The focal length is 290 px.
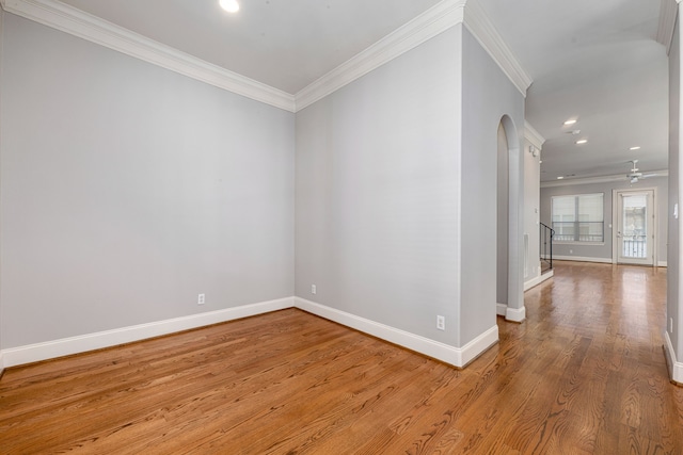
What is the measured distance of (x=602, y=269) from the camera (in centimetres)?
805

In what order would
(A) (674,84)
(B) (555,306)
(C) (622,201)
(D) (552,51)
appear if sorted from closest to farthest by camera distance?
(A) (674,84) → (D) (552,51) → (B) (555,306) → (C) (622,201)

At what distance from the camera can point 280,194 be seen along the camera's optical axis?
12.8 ft

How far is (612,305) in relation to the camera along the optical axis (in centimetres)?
428

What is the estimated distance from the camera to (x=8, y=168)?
2219 millimetres

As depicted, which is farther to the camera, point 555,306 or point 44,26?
point 555,306

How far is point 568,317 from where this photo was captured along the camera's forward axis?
3.73 m

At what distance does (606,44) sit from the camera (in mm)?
2777

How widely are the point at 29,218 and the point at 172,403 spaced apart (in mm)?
1869

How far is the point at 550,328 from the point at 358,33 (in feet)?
12.1

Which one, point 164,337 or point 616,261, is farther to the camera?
point 616,261

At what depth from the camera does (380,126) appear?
2.91m

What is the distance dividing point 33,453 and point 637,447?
9.93 ft

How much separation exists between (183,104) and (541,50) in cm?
367

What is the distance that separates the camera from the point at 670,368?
2232 millimetres

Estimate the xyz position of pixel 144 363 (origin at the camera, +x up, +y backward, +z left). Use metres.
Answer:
(-1.10, -2.37, 1.59)

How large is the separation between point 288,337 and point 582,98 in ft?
15.8

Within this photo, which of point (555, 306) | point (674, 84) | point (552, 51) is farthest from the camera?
point (555, 306)

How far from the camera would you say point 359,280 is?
3.14 m

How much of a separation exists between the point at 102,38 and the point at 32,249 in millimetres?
1897

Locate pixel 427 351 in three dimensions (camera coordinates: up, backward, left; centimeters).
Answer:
(-106, -251, -74)

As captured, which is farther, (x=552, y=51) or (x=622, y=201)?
(x=622, y=201)

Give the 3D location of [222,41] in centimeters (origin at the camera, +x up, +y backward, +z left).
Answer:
(179, -280, 114)
